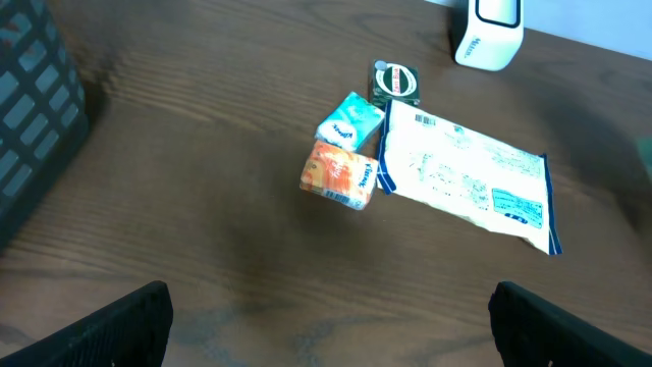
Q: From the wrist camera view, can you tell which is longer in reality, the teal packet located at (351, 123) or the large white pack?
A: The large white pack.
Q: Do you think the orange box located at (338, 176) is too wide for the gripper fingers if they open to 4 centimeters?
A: Yep.
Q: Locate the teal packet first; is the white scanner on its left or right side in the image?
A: Right.
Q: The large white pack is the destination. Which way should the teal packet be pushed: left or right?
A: Right.
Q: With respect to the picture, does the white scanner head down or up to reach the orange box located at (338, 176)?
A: Down.
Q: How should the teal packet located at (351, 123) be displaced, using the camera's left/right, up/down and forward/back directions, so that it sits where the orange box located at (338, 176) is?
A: 1.6 centimeters to the left, 6.0 centimeters down, 2.9 centimeters back.
